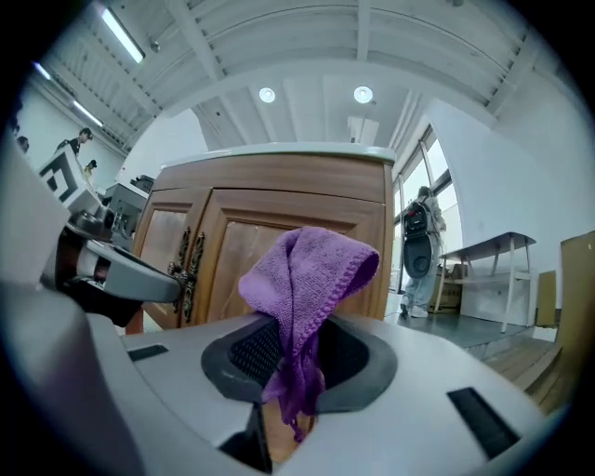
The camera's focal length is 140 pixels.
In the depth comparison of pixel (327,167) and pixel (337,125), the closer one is pixel (327,167).
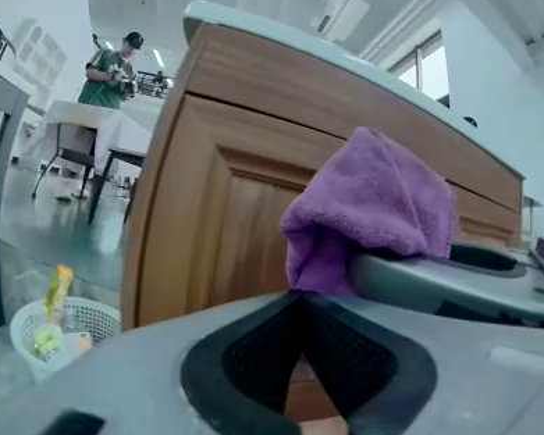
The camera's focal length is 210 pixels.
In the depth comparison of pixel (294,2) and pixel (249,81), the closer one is pixel (249,81).
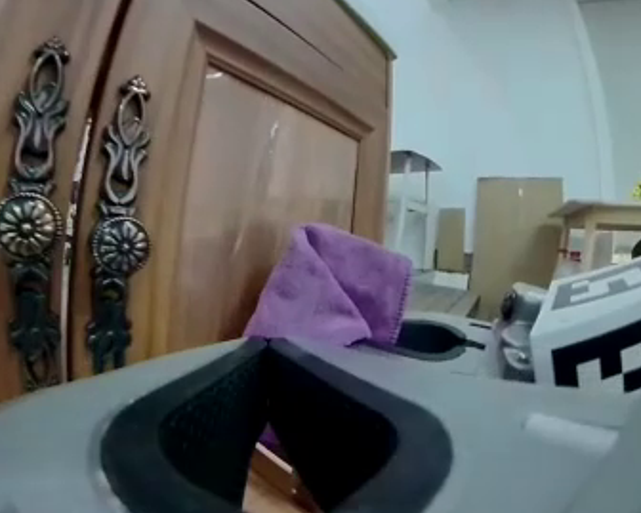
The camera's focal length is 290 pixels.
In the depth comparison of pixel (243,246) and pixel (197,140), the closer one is pixel (197,140).
